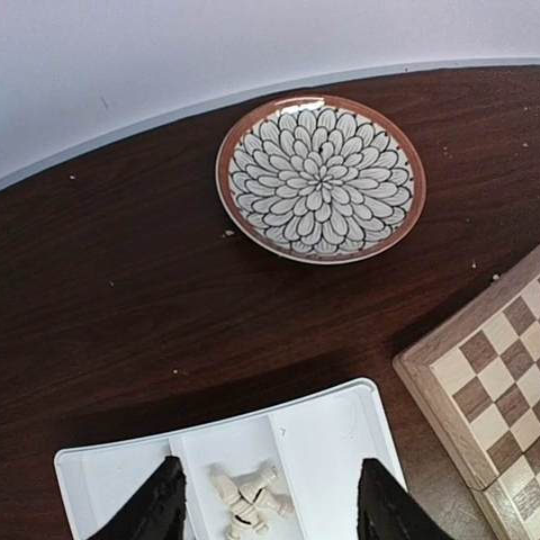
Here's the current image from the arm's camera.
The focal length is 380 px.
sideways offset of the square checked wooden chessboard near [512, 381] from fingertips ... Right 21.5 cm
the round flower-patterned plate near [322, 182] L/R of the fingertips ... Right
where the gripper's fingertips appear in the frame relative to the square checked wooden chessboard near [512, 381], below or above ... Below
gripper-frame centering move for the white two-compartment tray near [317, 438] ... Right 3.8 cm, then down 15.4 cm
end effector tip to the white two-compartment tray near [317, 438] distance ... 22.0 cm
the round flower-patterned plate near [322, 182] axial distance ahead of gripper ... 32.1 cm
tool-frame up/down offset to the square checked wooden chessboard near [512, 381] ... Down 11.2 cm
